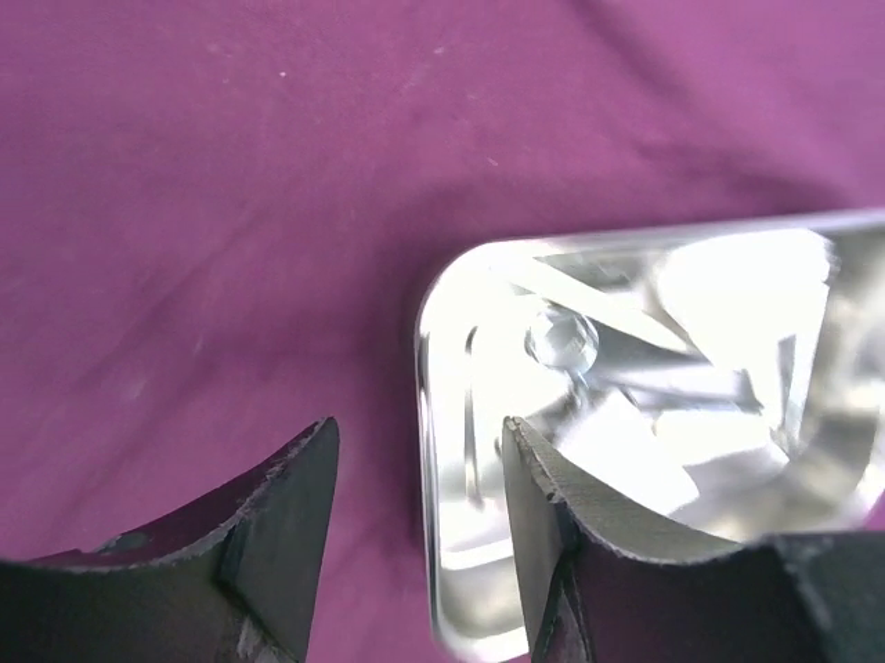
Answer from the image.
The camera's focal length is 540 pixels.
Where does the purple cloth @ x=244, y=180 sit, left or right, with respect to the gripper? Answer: left
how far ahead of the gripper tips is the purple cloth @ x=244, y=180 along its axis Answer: approximately 7.5 centimetres
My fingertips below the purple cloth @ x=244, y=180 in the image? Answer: yes
